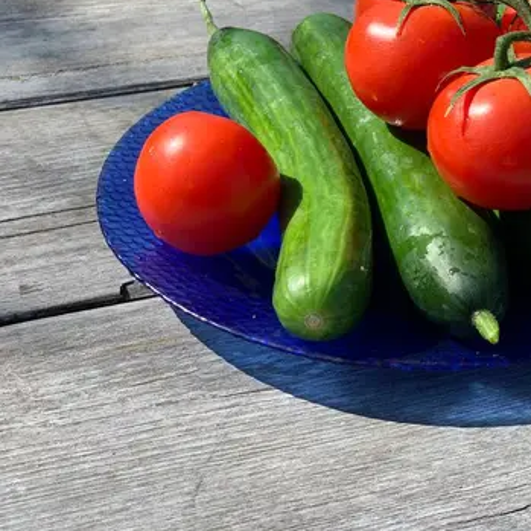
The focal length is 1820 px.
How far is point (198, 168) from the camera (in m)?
0.782
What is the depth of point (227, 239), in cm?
79.9
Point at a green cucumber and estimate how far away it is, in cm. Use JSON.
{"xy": [305, 181], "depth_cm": 80.6}
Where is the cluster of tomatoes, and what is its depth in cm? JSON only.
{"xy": [504, 108], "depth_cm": 73.8}
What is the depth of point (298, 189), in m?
0.807
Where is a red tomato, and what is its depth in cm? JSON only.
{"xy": [515, 139], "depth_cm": 73.9}
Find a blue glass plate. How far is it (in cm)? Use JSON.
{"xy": [388, 309], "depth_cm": 78.0}
